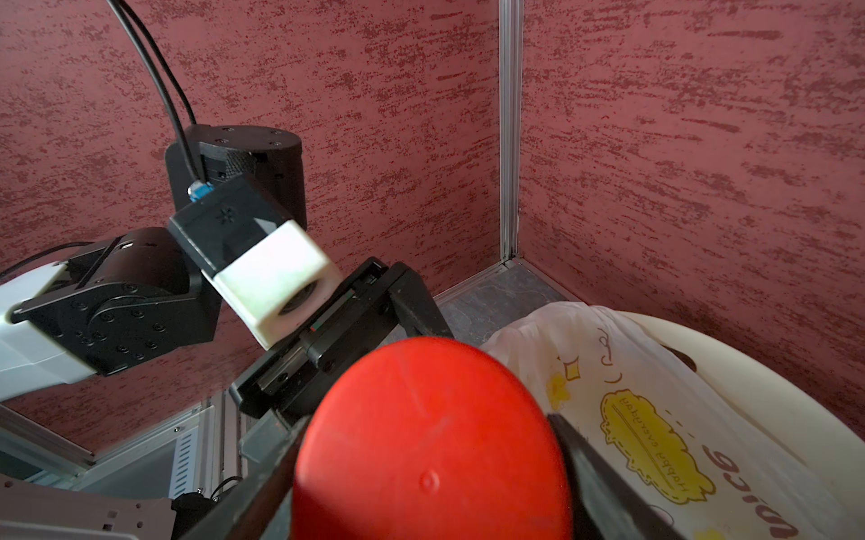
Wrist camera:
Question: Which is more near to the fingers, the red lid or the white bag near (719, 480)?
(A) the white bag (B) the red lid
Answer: (B)

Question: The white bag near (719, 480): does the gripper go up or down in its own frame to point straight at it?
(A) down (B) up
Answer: (A)

